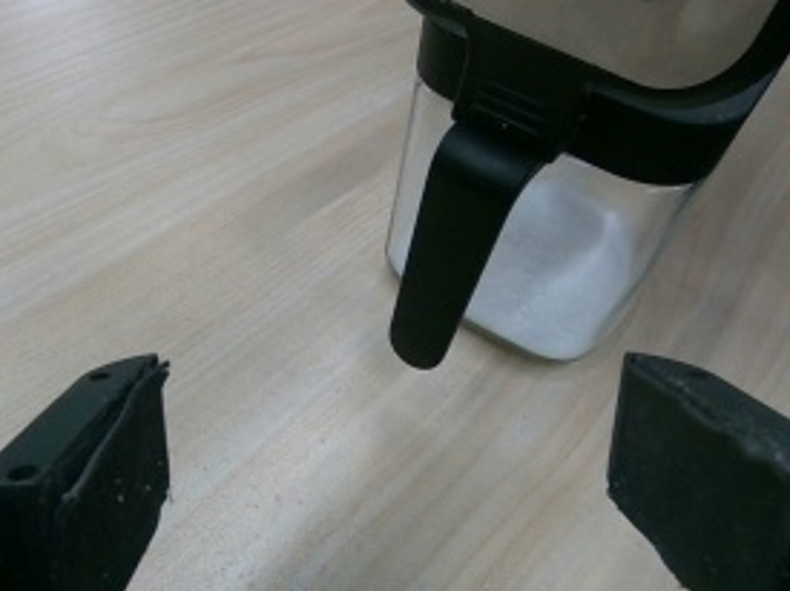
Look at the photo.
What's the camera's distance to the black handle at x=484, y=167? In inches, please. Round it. around 5 inches
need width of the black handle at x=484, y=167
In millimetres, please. around 17 millimetres
